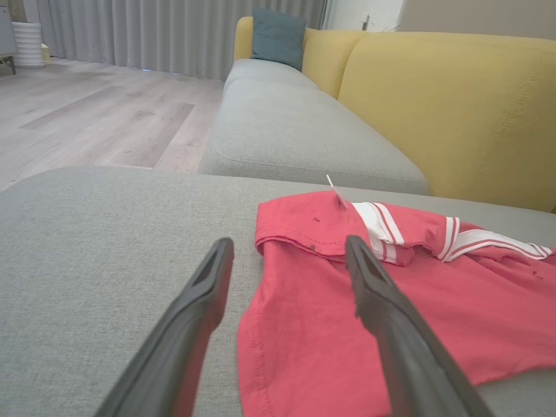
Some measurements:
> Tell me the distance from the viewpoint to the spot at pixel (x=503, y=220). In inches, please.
17.6in
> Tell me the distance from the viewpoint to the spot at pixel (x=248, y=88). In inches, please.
47.1in
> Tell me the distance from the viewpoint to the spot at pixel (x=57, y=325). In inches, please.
7.8in
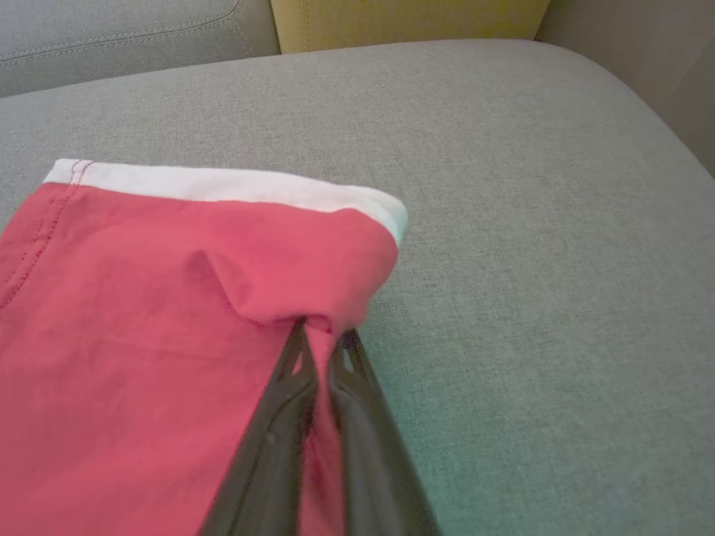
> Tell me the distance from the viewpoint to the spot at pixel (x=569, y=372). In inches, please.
7.3in
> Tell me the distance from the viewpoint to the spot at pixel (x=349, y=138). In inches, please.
10.3in
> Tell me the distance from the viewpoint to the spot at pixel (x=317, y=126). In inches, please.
10.5in
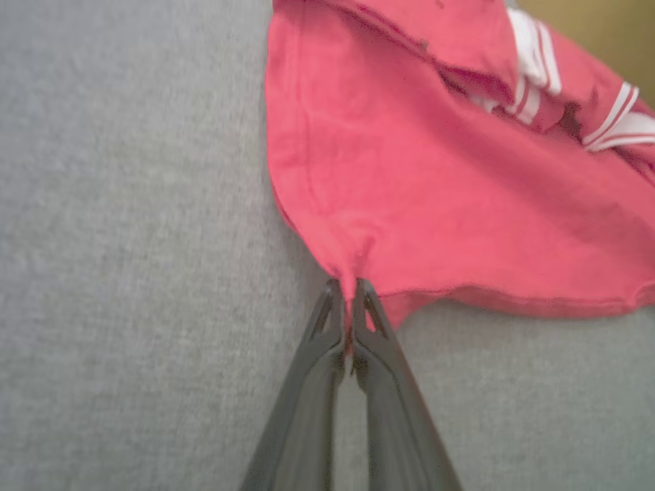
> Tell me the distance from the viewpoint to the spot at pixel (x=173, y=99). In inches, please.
5.3in
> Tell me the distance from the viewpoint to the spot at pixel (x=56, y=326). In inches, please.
3.7in
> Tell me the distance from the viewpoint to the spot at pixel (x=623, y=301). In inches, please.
6.8in
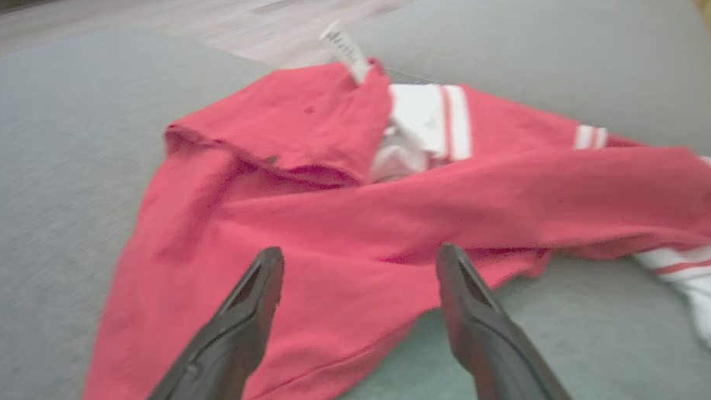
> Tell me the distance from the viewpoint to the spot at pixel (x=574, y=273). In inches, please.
7.3in
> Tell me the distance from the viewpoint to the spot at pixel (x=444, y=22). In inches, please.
22.6in
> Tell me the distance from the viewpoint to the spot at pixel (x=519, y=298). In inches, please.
6.7in
